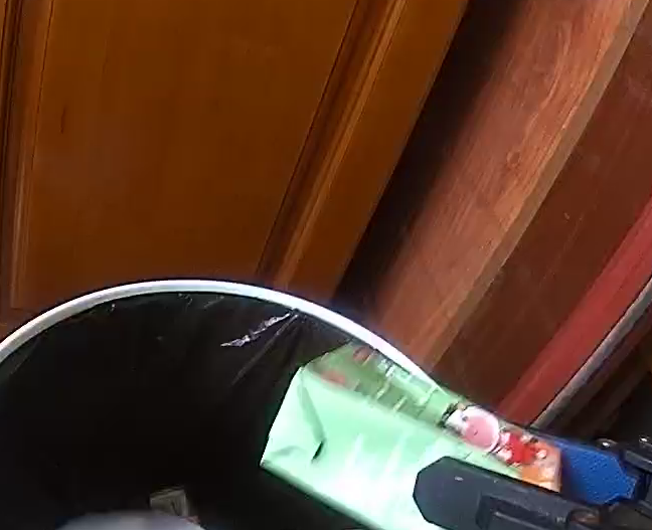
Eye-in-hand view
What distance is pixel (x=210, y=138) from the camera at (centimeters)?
56.9 cm.
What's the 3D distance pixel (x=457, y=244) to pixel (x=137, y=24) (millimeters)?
384 mm.
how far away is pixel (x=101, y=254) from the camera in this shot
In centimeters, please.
62.4 cm.
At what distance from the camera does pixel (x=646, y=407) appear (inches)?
42.7 in.
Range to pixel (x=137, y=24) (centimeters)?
48.9 cm.
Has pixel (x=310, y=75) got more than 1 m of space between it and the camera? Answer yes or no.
No.
